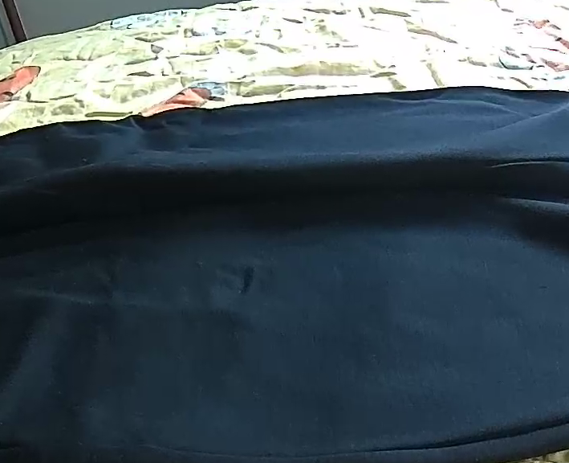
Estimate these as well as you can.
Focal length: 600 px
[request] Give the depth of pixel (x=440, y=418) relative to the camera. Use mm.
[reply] 180 mm
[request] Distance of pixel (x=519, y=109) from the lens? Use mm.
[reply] 374 mm
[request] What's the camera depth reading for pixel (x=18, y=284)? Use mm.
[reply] 278 mm
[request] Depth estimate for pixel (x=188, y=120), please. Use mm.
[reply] 386 mm
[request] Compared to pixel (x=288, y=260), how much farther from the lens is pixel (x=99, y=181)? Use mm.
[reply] 49 mm
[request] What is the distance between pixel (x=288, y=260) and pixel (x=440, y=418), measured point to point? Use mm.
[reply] 106 mm
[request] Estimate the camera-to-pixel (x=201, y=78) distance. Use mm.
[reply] 522 mm
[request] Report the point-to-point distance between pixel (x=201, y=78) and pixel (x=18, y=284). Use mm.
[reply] 299 mm
